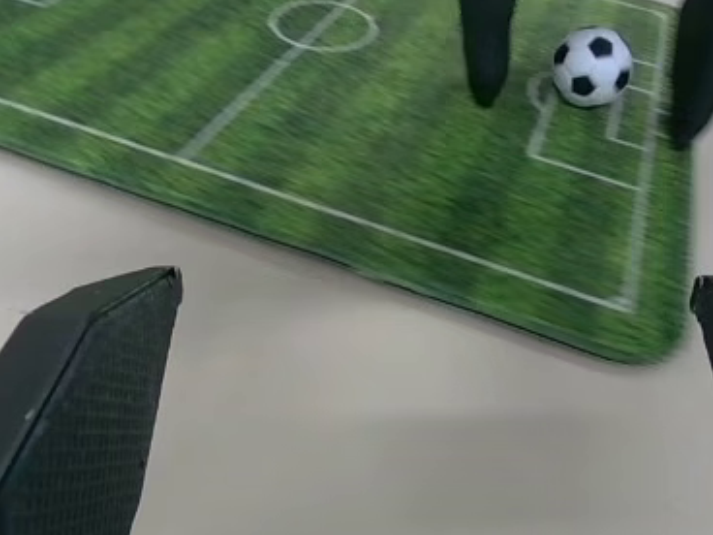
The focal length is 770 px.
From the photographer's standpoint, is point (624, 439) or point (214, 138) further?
point (214, 138)

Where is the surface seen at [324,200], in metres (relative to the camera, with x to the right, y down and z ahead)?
(-0.007, -0.015, 0.175)

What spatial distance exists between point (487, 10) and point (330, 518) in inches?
5.53

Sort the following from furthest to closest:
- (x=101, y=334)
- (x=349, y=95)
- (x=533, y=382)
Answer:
1. (x=349, y=95)
2. (x=533, y=382)
3. (x=101, y=334)

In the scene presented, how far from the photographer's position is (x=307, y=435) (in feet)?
0.430

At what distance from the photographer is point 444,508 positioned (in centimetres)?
12.3

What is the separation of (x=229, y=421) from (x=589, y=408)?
65 mm

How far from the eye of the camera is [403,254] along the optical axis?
164 mm

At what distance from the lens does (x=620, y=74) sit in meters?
0.218

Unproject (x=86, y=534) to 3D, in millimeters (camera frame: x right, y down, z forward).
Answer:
(-25, 25, 72)

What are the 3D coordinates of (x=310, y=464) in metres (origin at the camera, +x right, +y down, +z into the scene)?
(-0.007, 0.032, 0.127)

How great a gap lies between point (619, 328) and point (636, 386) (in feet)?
0.043

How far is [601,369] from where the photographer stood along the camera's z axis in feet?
0.485

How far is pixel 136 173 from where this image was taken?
176 mm

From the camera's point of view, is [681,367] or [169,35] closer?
[681,367]

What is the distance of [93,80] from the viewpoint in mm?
203

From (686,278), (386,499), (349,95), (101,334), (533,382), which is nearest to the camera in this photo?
(101,334)

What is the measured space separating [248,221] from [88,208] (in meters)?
0.035

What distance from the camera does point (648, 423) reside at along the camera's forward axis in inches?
5.53

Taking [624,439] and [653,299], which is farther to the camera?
[653,299]

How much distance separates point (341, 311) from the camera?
0.152 metres

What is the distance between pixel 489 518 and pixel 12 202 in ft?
0.390
